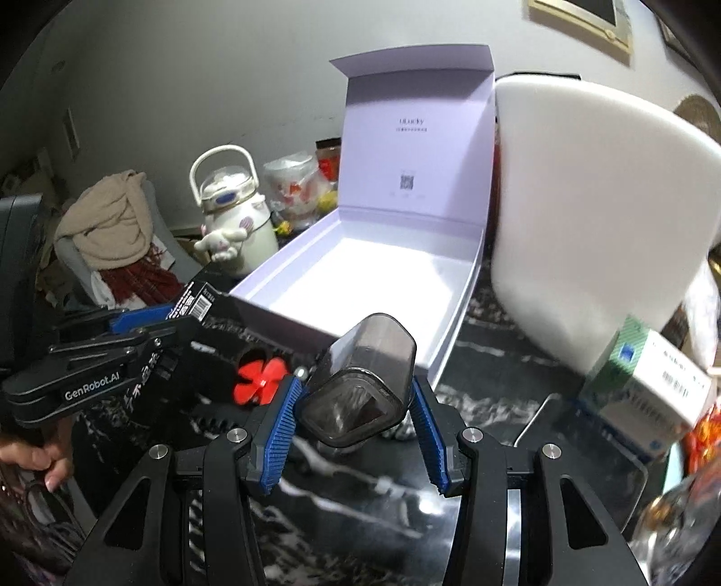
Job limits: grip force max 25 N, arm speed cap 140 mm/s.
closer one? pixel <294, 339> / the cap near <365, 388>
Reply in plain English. That's the cap near <365, 388>.
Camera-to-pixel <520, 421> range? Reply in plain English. It's 181mm away.
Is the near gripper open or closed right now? Partly open, closed around an object
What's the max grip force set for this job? 25 N
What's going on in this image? A gripper with blue-lined fingers holds a dark translucent object over a black marbled table, in front of an open lavender box, with a second GenRobot.AI gripper at the left.
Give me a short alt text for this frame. Gripper holding a smoky translucent item near an open pale purple box on a cluttered table.
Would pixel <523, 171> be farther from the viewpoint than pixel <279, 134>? No.
